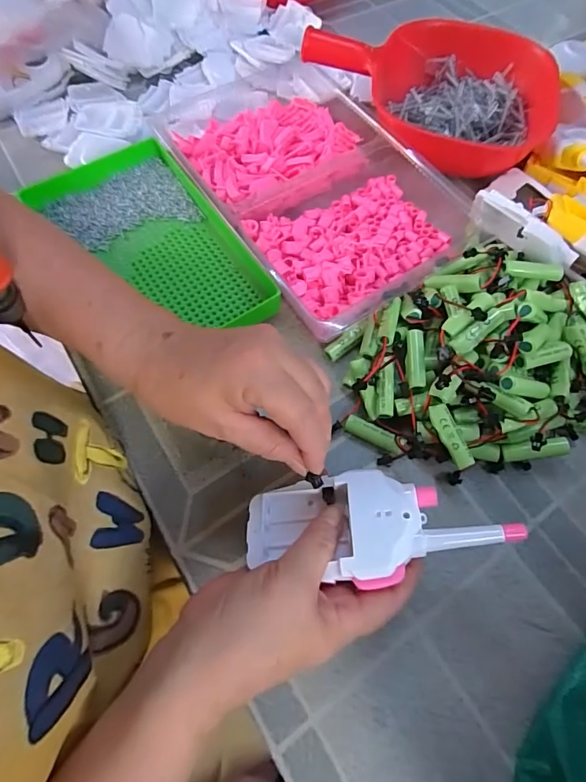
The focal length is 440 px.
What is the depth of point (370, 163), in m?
0.453
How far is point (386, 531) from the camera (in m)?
0.266
